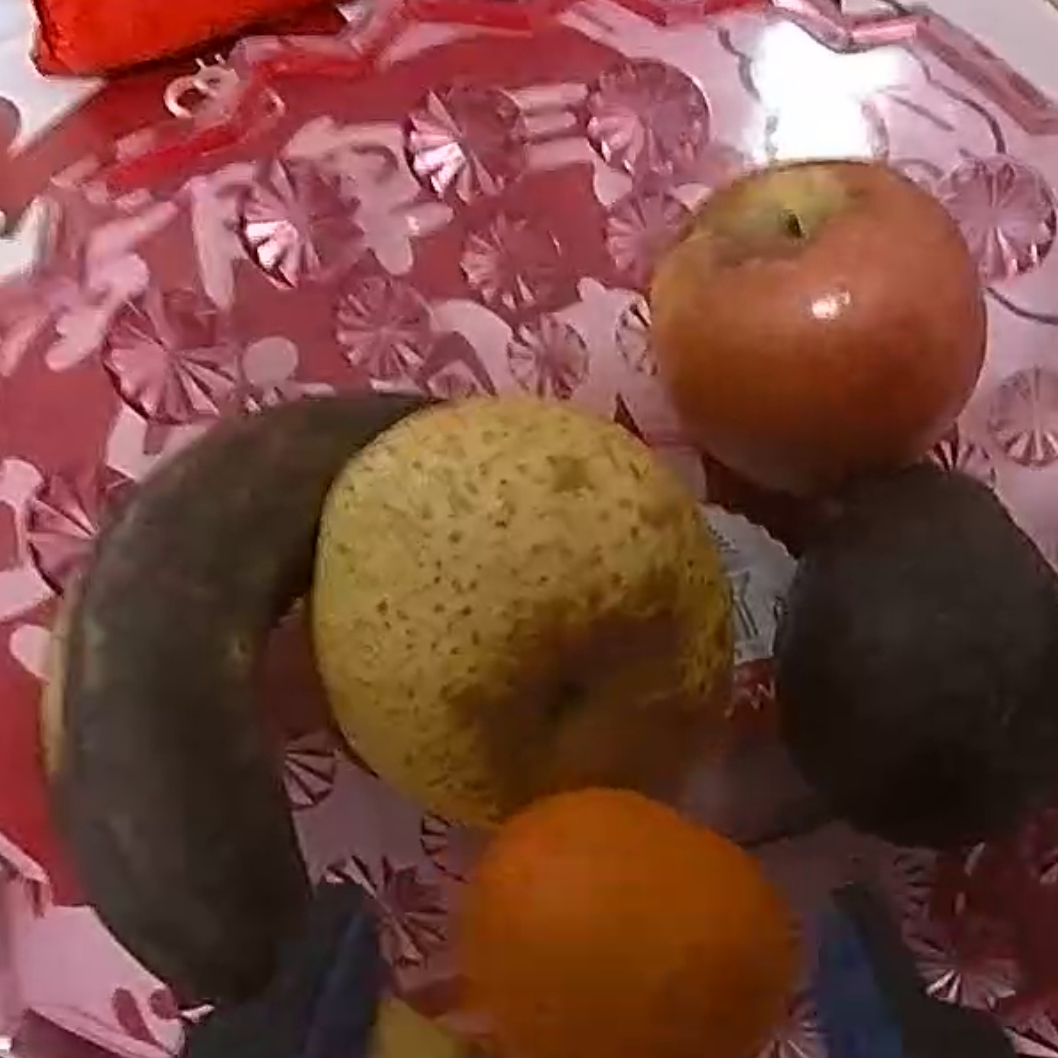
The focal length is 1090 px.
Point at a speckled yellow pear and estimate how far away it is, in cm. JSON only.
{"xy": [519, 607], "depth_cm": 14.5}
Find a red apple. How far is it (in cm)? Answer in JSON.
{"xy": [822, 323], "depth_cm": 18.9}
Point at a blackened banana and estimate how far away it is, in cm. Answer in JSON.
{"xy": [183, 710], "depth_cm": 14.2}
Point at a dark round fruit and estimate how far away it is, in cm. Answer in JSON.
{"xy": [934, 659], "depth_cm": 16.3}
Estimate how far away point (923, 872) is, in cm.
18.9
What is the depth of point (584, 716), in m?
0.157
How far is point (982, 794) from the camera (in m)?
0.164
